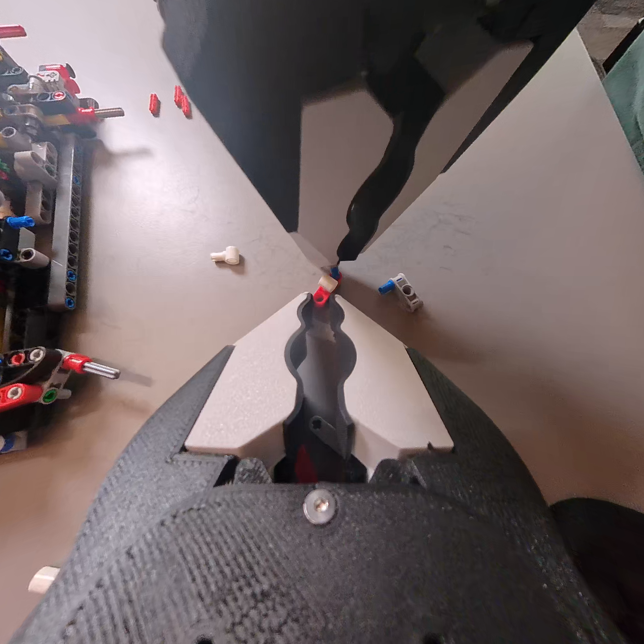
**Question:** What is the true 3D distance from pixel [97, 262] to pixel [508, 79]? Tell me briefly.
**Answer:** 20.2 cm or so.

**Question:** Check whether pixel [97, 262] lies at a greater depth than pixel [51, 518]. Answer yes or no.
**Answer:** Yes.

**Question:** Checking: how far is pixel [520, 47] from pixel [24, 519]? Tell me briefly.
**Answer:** My estimate is 24.2 cm.

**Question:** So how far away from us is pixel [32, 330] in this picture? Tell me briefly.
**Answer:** Looks like 12.8 cm.

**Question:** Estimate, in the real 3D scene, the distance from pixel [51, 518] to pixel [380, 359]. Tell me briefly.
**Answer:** Just about 16.2 cm.

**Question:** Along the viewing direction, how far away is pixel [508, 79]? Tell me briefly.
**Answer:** It's roughly 7.2 cm from the lens.

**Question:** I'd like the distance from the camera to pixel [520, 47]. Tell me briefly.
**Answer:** It's roughly 6.3 cm from the lens.

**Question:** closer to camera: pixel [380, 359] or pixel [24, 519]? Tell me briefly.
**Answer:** That's pixel [380, 359].

